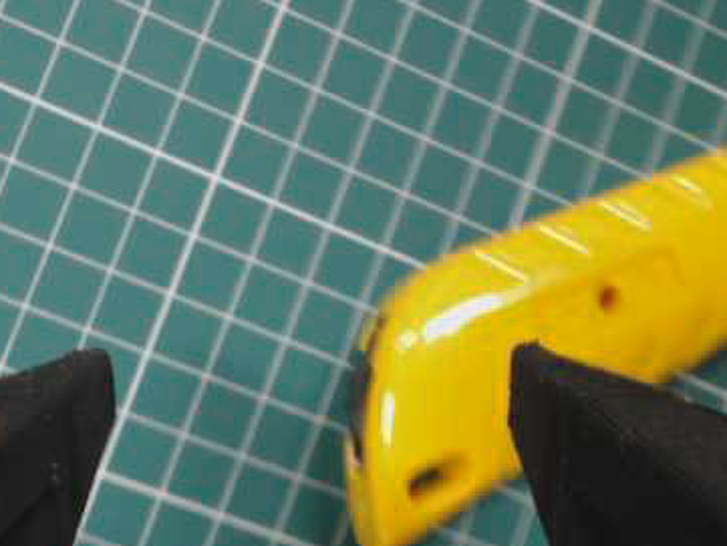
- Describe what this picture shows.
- A yellow plastic tool that looks like a utility knife lies on a green mat with white grid lines, with two black gripper fingers at the lower edges.
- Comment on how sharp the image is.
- Somewhat blurry and low in detail
- Give me the range from the camera to the mat seen at (260, 138). Give it in centimetres.
- 22.6 centimetres
- Distance of the spot at pixel (595, 317) from the lens in centimetres?
- 22.3 centimetres
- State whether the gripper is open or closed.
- Open
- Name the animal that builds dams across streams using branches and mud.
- The beaver
- how far between the spot at pixel (595, 317) and the mat seen at (260, 138)
Give it in centimetres.
- 6.4 centimetres
